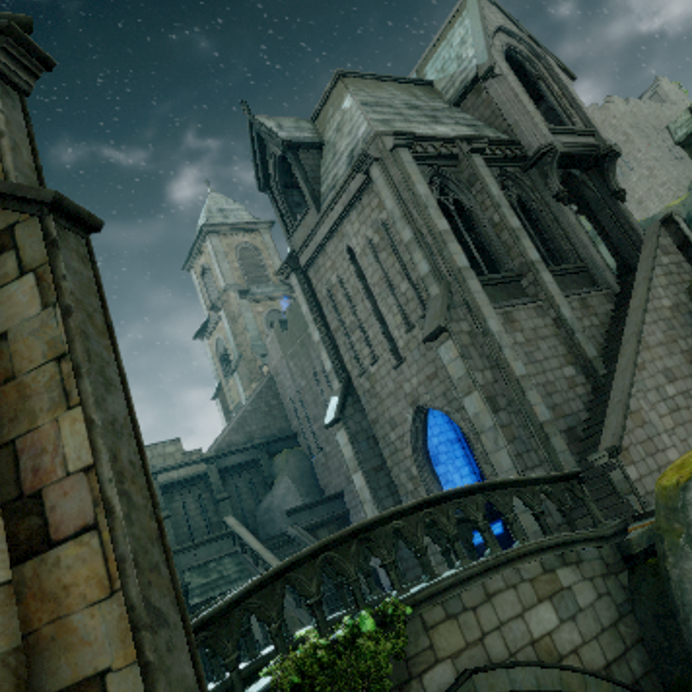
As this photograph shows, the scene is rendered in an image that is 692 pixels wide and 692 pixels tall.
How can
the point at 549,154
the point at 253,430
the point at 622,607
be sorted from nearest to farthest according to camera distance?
1. the point at 622,607
2. the point at 549,154
3. the point at 253,430

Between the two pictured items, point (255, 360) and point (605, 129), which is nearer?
point (255, 360)

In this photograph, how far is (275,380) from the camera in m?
35.6

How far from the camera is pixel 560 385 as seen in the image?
17.7 metres

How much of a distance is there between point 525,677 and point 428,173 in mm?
14801

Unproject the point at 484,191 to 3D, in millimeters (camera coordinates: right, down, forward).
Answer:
(4636, -5211, 20249)

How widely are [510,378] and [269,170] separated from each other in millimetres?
14318

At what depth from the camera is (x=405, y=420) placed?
2074 cm

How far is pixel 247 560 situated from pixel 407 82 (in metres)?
21.4

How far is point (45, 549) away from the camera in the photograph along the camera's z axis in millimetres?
4656

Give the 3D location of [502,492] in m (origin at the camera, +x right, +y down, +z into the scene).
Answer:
(2.84, 2.59, 11.57)

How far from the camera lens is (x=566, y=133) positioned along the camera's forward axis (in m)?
23.3

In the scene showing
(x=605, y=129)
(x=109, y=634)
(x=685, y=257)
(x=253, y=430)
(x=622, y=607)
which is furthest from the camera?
(x=605, y=129)

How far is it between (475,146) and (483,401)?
30.6 feet

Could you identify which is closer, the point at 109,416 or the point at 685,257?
the point at 109,416

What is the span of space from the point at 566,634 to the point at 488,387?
22.6 ft

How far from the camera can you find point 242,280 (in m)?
43.4

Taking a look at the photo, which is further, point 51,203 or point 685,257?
point 685,257

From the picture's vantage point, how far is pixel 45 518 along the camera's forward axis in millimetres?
4710

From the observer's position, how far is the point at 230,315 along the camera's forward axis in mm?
41701

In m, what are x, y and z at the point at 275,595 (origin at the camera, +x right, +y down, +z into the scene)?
(-0.97, 3.37, 8.93)

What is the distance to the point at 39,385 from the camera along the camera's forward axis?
498cm

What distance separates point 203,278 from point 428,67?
79.4ft
